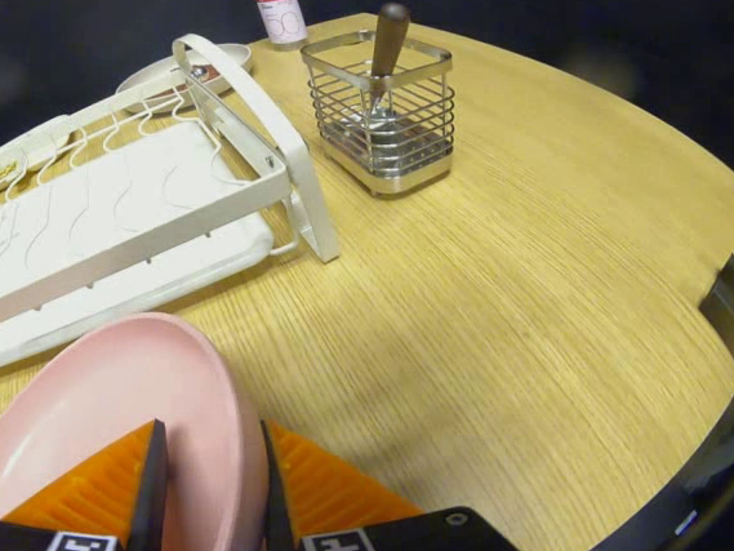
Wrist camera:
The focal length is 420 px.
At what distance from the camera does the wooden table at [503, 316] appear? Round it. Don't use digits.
twenty-four centimetres
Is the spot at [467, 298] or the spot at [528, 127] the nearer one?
the spot at [467, 298]
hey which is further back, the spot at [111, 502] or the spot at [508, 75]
the spot at [508, 75]
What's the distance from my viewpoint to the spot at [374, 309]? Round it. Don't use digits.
twenty-four centimetres
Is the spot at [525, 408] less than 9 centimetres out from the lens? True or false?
false
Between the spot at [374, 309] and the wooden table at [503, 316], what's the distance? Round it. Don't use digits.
eight centimetres
